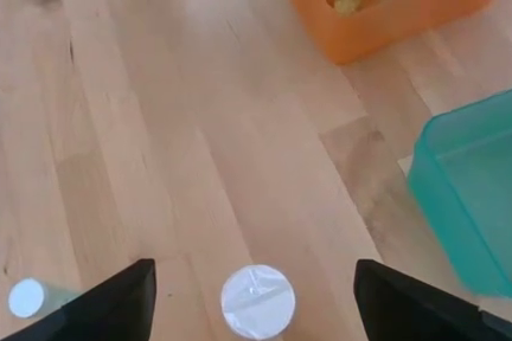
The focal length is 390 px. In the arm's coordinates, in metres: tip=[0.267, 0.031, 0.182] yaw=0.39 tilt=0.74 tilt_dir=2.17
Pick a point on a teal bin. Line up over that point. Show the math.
Teal bin: at (504, 173)
Where the gripper would land: (278, 318)
Offset right in the picture ~ 0.179 m
Offset up in the picture ~ 0.115 m
Picture right, in the arm's axes = (cos(yaw), sin(yaw)) = (cos(0.39), sin(0.39)) = (0.925, 0.380)
Picture up, in the arm's axes = (-sin(yaw), cos(yaw)) = (-0.380, 0.925)
Move = offset right * picture right + offset up * picture up = 0.179 * (0.925, 0.380) + 0.115 * (-0.380, 0.925) = (0.122, 0.174) m
Target = tip + move = (0.267, 0.031) + (0.122, 0.174) = (0.389, 0.205) m
Distance to move = sqrt(0.122**2 + 0.174**2) = 0.213 m
Lined up already (within 0.02 m)? 0.213 >= 0.02, so no
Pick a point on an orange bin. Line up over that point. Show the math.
Orange bin: at (349, 36)
Where the gripper would land: (278, 318)
Offset right in the picture ~ 0.069 m
Offset up in the picture ~ 0.233 m
Picture right, in the arm's axes = (cos(yaw), sin(yaw)) = (cos(0.39), sin(0.39)) = (0.925, 0.380)
Picture up, in the arm's axes = (-sin(yaw), cos(yaw)) = (-0.380, 0.925)
Move = offset right * picture right + offset up * picture up = 0.069 * (0.925, 0.380) + 0.233 * (-0.380, 0.925) = (-0.025, 0.242) m
Target = tip + move = (0.267, 0.031) + (-0.025, 0.242) = (0.242, 0.273) m
Distance to move = sqrt((-0.025)**2 + 0.242**2) = 0.243 m
Lined up already (within 0.02 m)? 0.243 >= 0.02, so no
